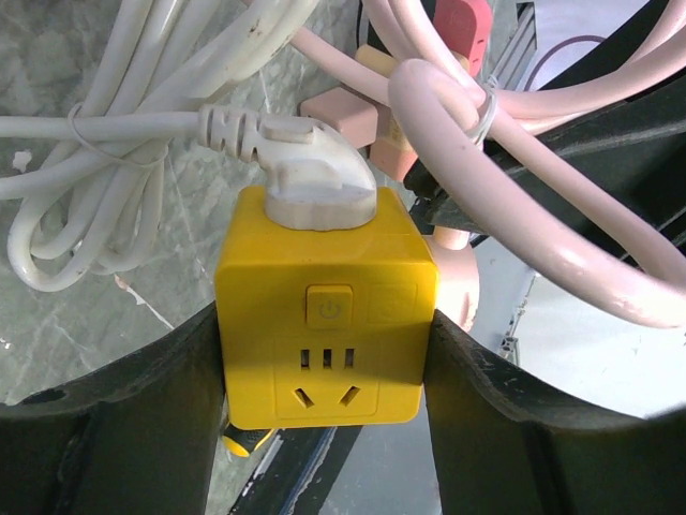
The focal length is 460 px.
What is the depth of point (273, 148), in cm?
12.7
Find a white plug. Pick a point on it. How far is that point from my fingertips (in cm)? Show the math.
Where the fingertips would meet: pixel (329, 314), depth ≈ 14.9 cm
White plug: pixel (322, 190), depth ≈ 12.9 cm
Ahead = object depth − fingertip depth = 12.9 − 14.9 = -2.0 cm
Right of the fingertips ≈ -0.1 cm
Down from the fingertips ≈ -3.7 cm
Straight-line distance = √(ahead² + right² + down²) = √((-2.0)² + (-0.1)² + (-3.7)²) = 4.2 cm
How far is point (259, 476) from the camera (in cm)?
34.8
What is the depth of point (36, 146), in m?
0.185
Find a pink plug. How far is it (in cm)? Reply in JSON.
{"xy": [461, 27], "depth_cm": 29.8}
